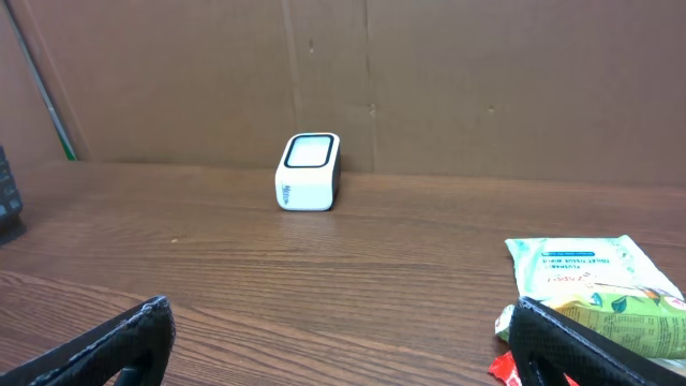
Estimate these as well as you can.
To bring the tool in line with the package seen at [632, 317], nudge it right.
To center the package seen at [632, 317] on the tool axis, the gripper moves 8 inches to the right and 5 inches down.
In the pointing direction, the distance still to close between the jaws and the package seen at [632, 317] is 5 inches.
